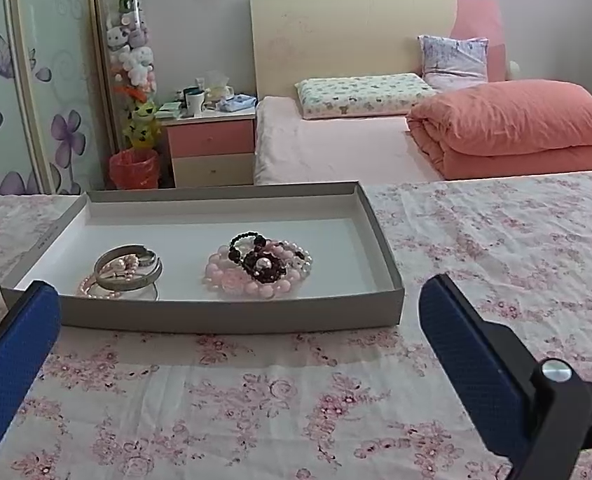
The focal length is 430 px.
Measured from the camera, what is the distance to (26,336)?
8.6 cm

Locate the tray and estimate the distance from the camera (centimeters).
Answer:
(228, 313), 31.1 centimeters

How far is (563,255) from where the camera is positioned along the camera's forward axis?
0.382 meters

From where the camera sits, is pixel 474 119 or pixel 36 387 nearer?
pixel 36 387

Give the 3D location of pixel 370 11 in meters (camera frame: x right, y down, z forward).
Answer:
(0.436, -1.215, 2.093)

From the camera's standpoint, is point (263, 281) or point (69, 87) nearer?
point (263, 281)

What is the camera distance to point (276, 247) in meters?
0.398

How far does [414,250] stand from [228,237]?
0.191 meters

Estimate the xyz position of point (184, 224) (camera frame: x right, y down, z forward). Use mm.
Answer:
(-125, -16, 477)

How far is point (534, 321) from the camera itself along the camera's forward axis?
1.026 ft

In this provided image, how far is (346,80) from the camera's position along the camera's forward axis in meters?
2.144

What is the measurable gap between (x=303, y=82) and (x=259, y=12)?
456 millimetres

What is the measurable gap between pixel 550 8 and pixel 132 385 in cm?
303.4

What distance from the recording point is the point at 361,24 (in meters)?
2.122

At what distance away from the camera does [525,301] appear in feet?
1.098

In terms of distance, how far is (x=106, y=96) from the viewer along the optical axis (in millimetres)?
2227

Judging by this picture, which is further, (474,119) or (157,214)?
(474,119)

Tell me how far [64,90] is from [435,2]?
2050 millimetres
